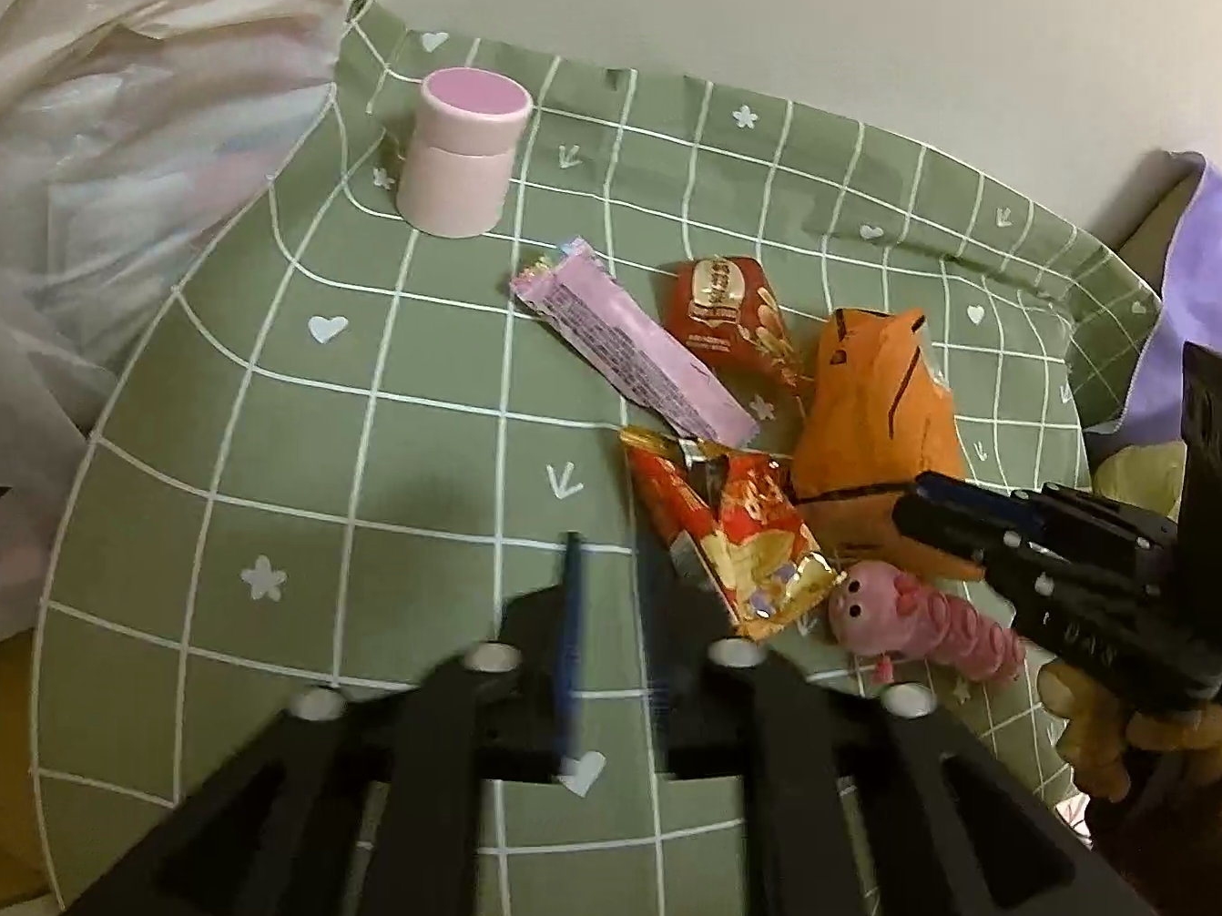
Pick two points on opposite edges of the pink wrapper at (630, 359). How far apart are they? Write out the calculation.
Real size ≈ 3.0 cm
Endpoints: (610, 380), (662, 328)
Apparent size = sqrt((662 - 610)^2 + (380 - 328)^2) = 74 px
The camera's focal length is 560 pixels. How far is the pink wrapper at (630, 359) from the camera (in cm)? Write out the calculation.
Depth = focal length * real size / apparent size = 560 * 3.0 / 74 = 22.7 cm
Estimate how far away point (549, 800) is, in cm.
13.4
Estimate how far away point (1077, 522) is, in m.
0.149
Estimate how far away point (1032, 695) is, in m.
0.218
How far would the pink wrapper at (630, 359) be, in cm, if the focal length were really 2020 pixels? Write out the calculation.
Depth = focal length * real size / apparent size = 2020 * 3.0 / 74 = 81.9 cm
